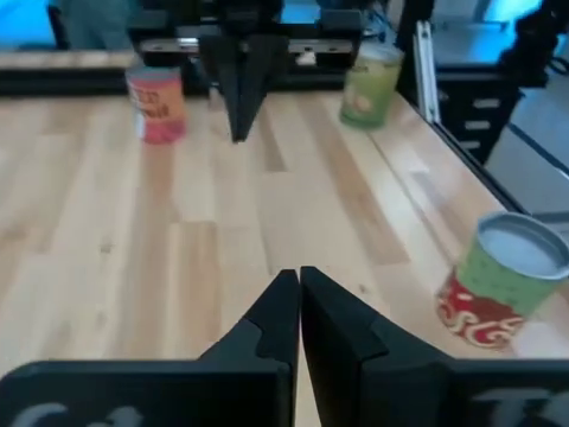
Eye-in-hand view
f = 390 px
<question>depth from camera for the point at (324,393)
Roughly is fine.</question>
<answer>80mm</answer>
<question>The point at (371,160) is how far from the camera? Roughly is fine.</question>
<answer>488mm</answer>
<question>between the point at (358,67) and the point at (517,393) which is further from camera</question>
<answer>The point at (358,67)</answer>
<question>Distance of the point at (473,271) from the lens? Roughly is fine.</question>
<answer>276mm</answer>
